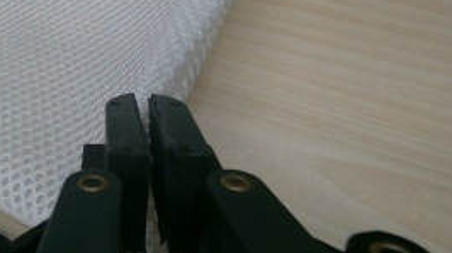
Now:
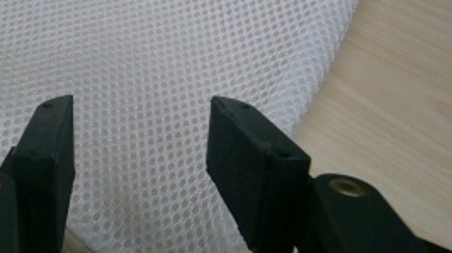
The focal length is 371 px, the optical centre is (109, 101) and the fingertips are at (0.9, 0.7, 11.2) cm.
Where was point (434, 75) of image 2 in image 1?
[317, 124]
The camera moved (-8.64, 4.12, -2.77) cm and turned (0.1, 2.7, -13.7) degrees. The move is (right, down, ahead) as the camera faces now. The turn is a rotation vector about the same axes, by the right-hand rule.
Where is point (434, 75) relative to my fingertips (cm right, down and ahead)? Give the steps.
In image 1: (317, 124)
Lens distortion: small
With the camera's turn undone = (317, 124) rotated by (-0.1, -2.7, 13.7) degrees = (284, 169)
Shift in x = 284 − 434 = -150 px
Pixels from centre = 284 − 109 = 175 px
Depth = (focal length × move right − pixels from centre × move ahead) ÷ shift = (371 × (-8.64) − 175 × (-2.77)) ÷ (-150) = (-3205.44 − (-484.75)) ÷ (-150) = -2720.69 ÷ (-150) = 18.1 cm
Right of the camera = (x − centre x) × depth ÷ focal length = (434 − 109) × 18.1 ÷ 371 = 15.9 cm
Down from the camera = (y − centre y) × depth ÷ focal length = (75 − 101) × 18.1 ÷ 371 = -1.3 cm
Offset = (right, down, depth) − fingertips = (15.9, -1.3, 18.1) − (0.9, 0.7, 11.2) = (15.0, -2.0, 6.9) cm
Would the fingertips close on that exact spot? no
